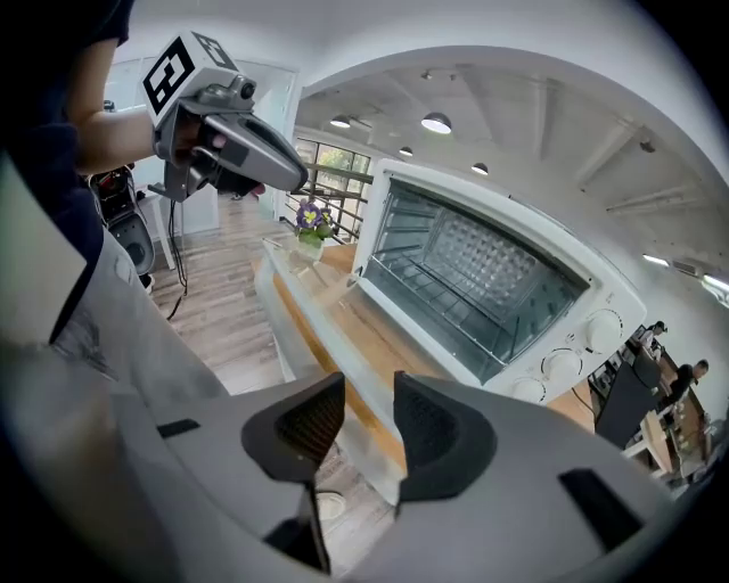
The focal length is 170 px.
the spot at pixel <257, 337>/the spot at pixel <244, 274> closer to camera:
The spot at pixel <257, 337>.
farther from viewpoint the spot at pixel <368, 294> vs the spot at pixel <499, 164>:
The spot at pixel <499, 164>.
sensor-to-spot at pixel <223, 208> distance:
8.1 feet.
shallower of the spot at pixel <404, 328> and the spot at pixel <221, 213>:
The spot at pixel <404, 328>.
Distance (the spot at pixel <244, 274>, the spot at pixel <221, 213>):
6.8 feet.
